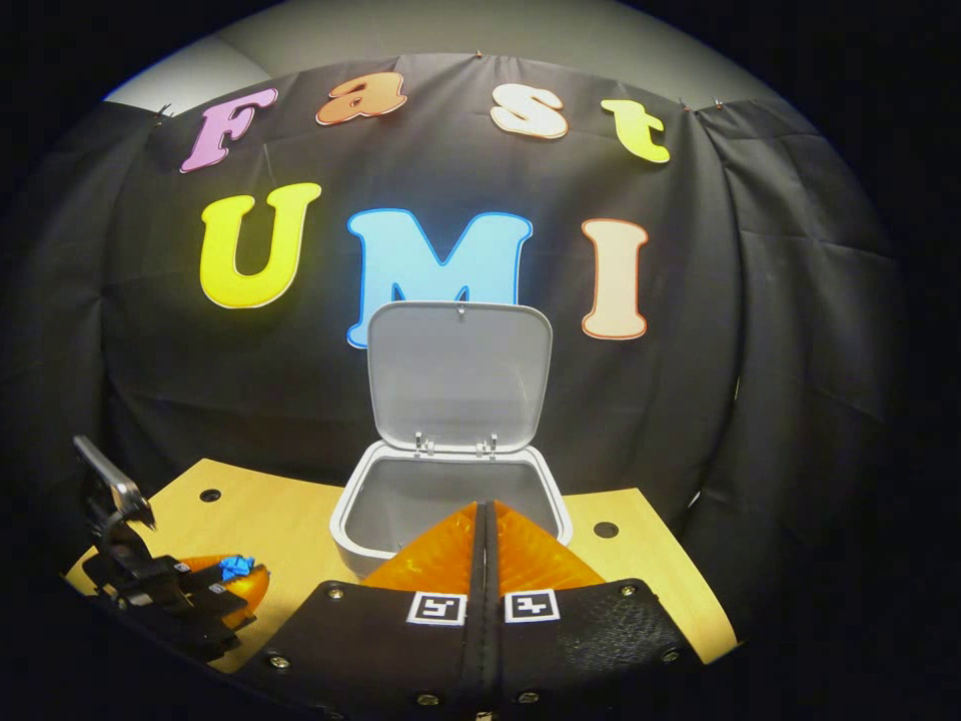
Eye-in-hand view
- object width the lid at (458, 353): 19.6 centimeters
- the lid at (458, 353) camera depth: 33.7 centimeters
